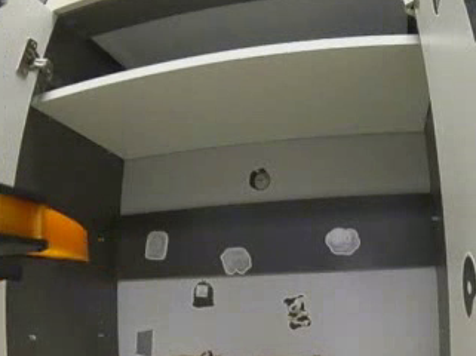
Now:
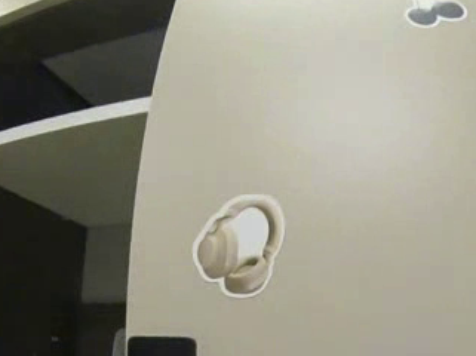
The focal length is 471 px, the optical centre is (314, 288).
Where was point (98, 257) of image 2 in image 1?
[133, 181]
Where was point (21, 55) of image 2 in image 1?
[77, 33]
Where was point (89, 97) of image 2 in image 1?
[123, 61]
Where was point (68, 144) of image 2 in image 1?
[117, 95]
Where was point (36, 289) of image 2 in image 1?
[89, 204]
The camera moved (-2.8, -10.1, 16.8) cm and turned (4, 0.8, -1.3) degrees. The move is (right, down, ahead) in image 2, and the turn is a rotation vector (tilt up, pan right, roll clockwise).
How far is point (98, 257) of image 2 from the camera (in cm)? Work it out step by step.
In image 1: (133, 181)
Lens distortion: too large to triangulate
Depth by eye ≈ 52.8 cm
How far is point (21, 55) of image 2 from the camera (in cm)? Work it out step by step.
In image 1: (77, 33)
Lens distortion: too large to triangulate
Depth by eye ≈ 35.7 cm
